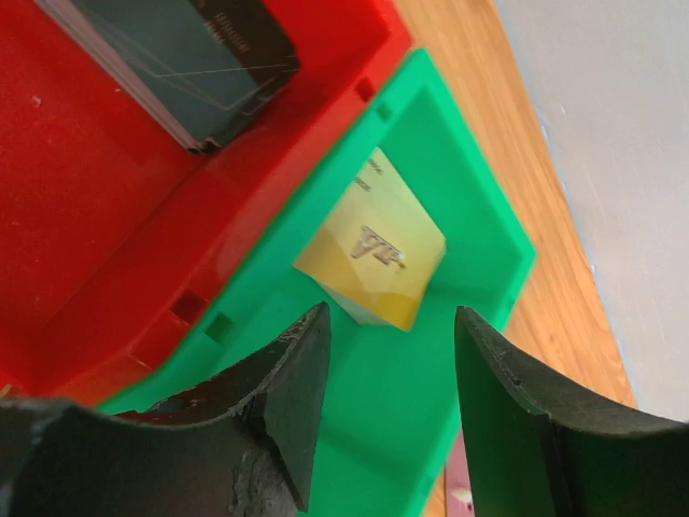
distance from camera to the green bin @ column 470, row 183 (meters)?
0.199 m.
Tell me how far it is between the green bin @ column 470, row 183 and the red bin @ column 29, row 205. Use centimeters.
16.2 cm.
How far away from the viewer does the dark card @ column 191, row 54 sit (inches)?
6.4 in.
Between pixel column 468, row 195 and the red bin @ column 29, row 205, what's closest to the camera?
The red bin @ column 29, row 205.
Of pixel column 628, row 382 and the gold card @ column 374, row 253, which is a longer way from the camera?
Pixel column 628, row 382.
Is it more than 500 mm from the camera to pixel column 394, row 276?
Nope.
